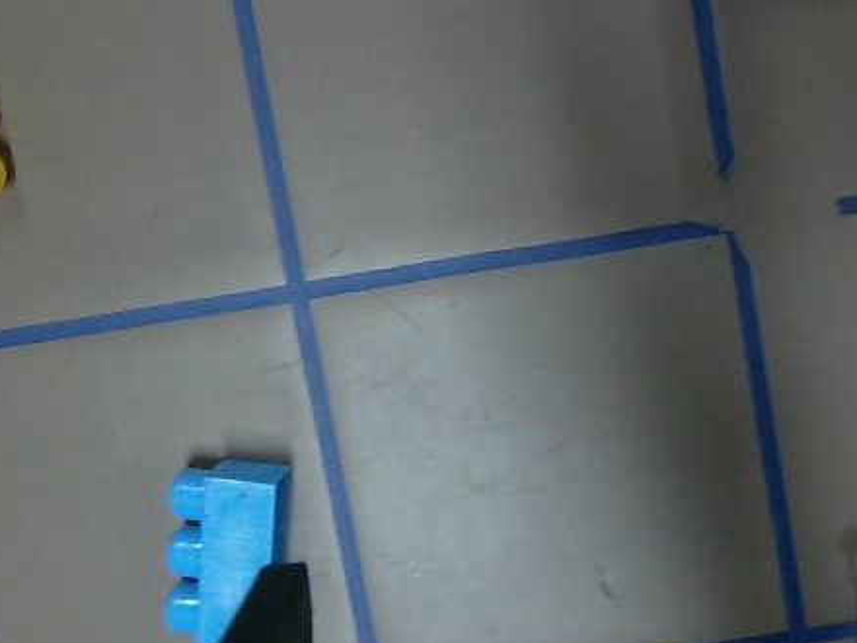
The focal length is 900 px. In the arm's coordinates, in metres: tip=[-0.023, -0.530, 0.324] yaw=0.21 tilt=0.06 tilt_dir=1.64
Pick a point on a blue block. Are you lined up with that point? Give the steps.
Blue block: pixel (232, 503)
Going straight down, the gripper lands at: (544, 328)
Offset right in the picture ≈ -0.164 m
Offset up in the picture ≈ -0.083 m
Picture right, in the arm's axes = (cos(yaw), sin(yaw)) = (cos(0.21), sin(0.21)) = (0.978, 0.208)
Picture up, in the arm's axes = (-sin(yaw), cos(yaw)) = (-0.208, 0.978)
Move = offset right × picture right + offset up × picture up = -0.164 × (0.978, 0.208) + (-0.083) × (-0.208, 0.978) = (-0.143, -0.115) m
New position = tip + move = (-0.023, -0.530) + (-0.143, -0.115) = (-0.166, -0.645) m
Length of the move = √((-0.143)² + (-0.115)²) = 0.184 m
Lined up (within 0.02 m)? 0.184 ≥ 0.02, so no
